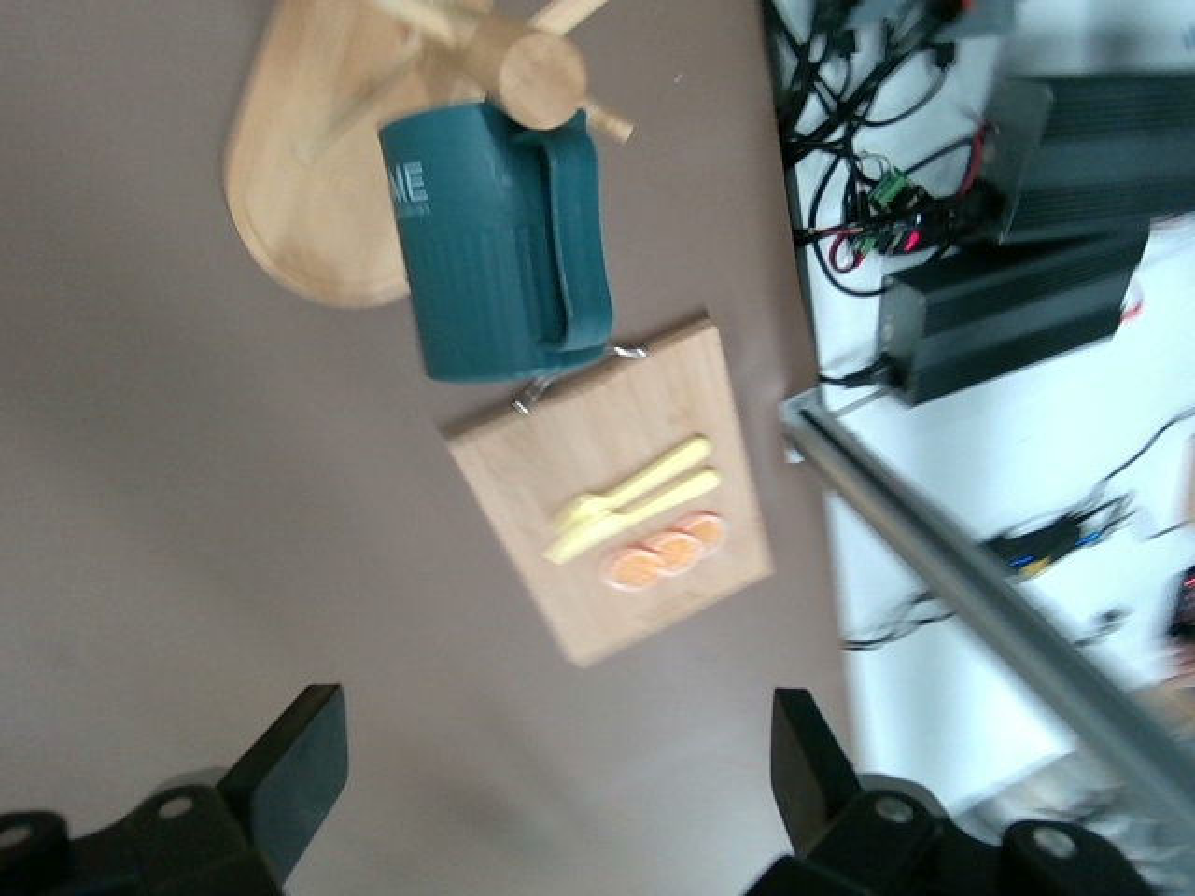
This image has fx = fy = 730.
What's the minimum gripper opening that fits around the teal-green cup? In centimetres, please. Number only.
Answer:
7.0
